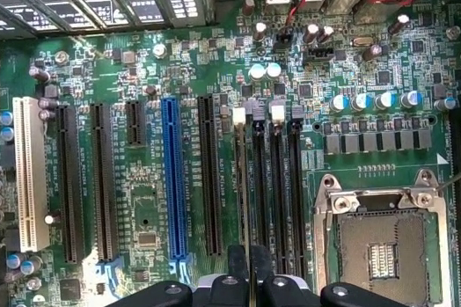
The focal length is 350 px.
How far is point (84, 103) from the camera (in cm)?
20.5
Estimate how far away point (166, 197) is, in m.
0.200
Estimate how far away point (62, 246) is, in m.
0.205
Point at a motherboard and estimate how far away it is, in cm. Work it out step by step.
Pixel: (155, 149)
Edge pixels: (1, 171), (452, 153)
Span in pixels = √((452 − 1)² + (171 − 153)²) = 451 px
Actual span ≈ 26.5 cm
Depth = focal length × actual span / span in pixels = 350 × 26.5 / 451 = 20.6 cm
